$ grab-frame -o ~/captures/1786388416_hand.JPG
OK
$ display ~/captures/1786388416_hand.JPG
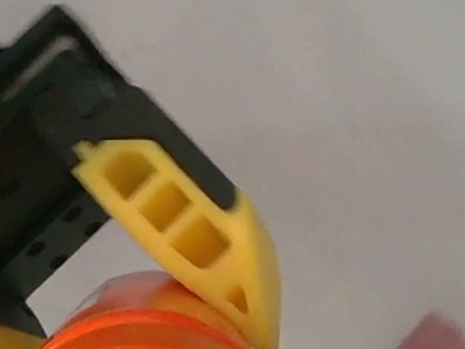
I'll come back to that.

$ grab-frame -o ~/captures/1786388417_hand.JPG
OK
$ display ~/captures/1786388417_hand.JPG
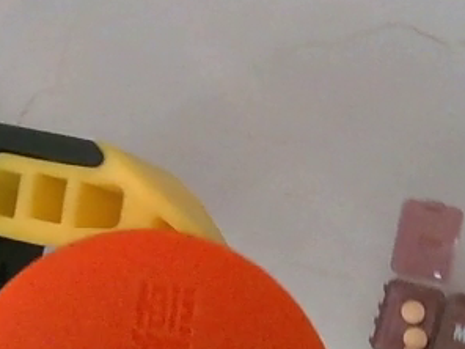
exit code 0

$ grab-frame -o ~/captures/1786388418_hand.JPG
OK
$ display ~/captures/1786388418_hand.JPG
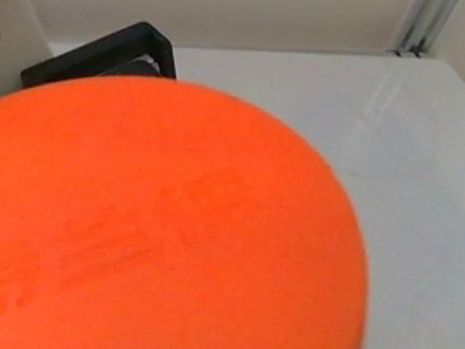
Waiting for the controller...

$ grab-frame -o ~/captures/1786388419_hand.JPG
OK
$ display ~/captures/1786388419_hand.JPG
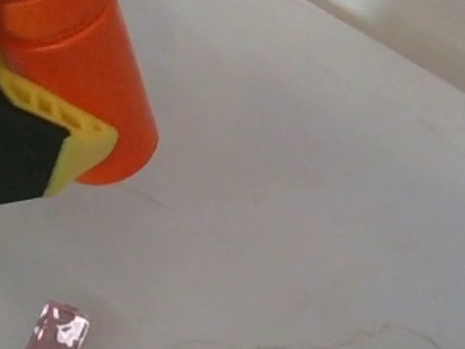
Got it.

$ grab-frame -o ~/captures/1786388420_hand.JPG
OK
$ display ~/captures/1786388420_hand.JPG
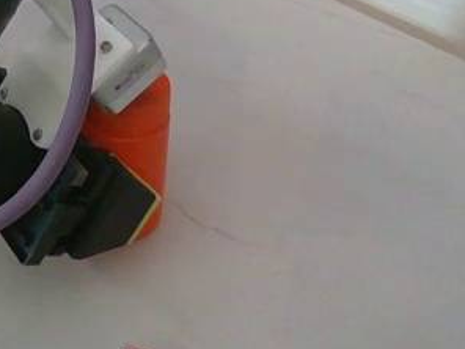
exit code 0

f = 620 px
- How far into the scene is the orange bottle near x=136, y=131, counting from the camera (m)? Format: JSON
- {"answer_m": 0.334}
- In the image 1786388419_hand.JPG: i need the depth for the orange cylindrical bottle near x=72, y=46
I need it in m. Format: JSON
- {"answer_m": 0.226}
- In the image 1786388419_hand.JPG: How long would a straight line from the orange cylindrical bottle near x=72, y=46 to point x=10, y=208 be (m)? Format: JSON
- {"answer_m": 0.214}
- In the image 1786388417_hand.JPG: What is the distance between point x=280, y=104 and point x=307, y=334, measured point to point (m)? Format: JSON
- {"answer_m": 0.344}
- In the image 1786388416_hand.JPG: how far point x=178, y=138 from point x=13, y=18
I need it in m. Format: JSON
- {"answer_m": 0.467}
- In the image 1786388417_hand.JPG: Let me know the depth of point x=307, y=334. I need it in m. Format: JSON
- {"answer_m": 0.077}
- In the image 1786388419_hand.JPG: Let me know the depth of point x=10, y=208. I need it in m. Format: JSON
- {"answer_m": 0.405}
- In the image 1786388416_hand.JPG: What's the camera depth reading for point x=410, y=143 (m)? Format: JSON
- {"answer_m": 0.446}
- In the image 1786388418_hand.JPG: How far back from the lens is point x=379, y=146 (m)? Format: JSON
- {"answer_m": 0.658}
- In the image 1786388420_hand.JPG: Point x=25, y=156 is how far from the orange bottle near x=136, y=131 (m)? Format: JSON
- {"answer_m": 0.065}
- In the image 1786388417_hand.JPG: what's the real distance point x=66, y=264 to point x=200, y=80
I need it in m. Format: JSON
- {"answer_m": 0.377}
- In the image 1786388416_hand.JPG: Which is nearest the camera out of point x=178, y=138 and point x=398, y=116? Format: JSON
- {"answer": "point x=178, y=138"}
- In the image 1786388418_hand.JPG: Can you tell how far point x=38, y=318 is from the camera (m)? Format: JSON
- {"answer_m": 0.058}
